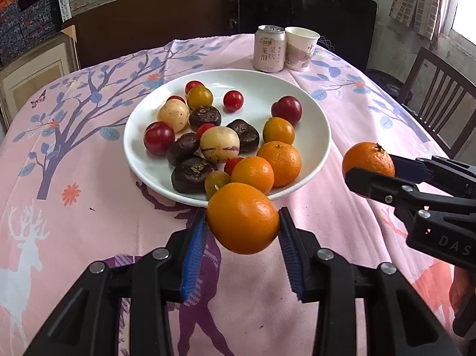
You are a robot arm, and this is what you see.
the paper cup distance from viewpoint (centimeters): 36.2
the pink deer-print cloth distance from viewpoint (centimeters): 19.7
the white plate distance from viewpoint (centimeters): 33.5
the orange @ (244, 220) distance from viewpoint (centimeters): 10.2
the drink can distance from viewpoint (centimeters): 37.6
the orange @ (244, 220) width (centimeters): 3.4
